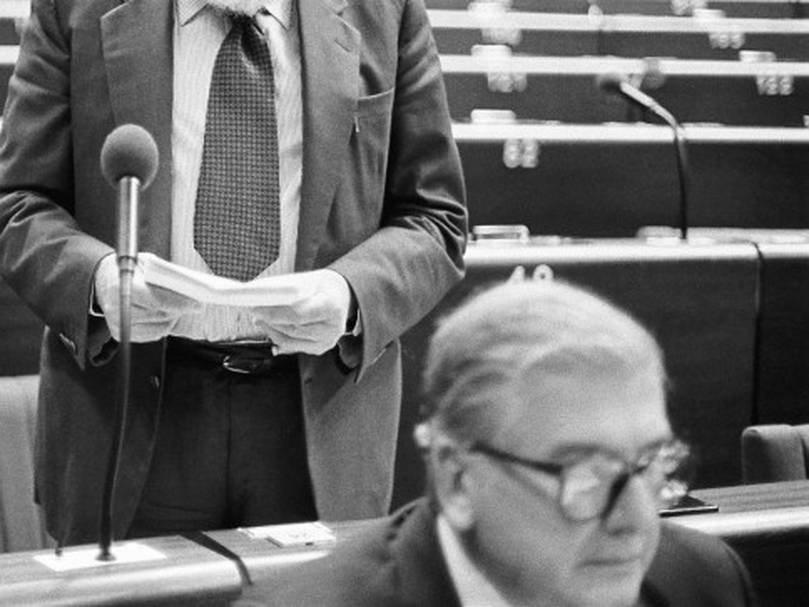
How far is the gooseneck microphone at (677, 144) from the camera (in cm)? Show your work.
Edge pixels: (600, 75), (687, 238)
Actual span parallel to the image plane ≈ 37.8 cm
Apparent span = √((687 - 600)² + (238 - 75)²) = 185 px
Focal length ≈ 1630 px
Distance from the camera = focal length × actual span / apparent span = 1630 × 37.8 / 185 = 333.0 cm
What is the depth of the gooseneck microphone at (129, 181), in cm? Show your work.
Edge pixels: (113, 131), (110, 559)
Actual span parallel to the image plane ≈ 37.5 cm
Apparent span = √((113 - 110)² + (559 - 131)²) = 428 px
Distance from the camera = focal length × actual span / apparent span = 1630 × 37.5 / 428 = 142.8 cm
